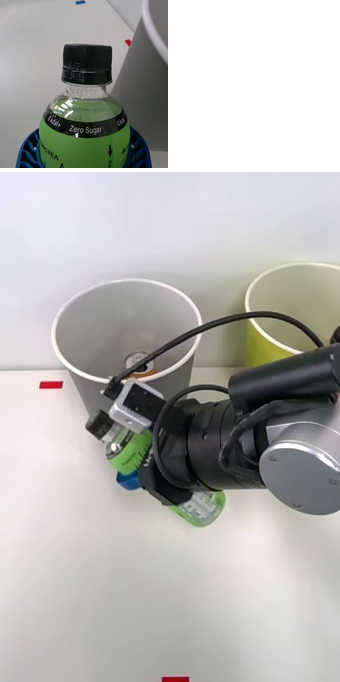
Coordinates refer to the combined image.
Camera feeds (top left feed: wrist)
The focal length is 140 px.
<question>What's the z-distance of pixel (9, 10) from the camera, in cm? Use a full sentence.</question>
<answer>In this image, the depth of pixel (9, 10) is roughly 43.0 cm.</answer>
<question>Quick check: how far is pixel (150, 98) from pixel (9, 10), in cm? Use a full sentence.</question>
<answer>The straight-line distance between pixel (150, 98) and pixel (9, 10) is 49.5 cm.</answer>
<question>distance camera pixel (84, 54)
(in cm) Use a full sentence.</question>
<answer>The z-distance from the camera to pixel (84, 54) is 8.6 cm.</answer>
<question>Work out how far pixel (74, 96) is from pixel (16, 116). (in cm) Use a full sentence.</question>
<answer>The straight-line distance between pixel (74, 96) and pixel (16, 116) is 23.7 cm.</answer>
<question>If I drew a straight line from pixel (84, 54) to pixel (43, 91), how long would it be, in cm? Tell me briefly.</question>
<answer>Straight-line distance, pixel (84, 54) to pixel (43, 91): 24.6 cm.</answer>
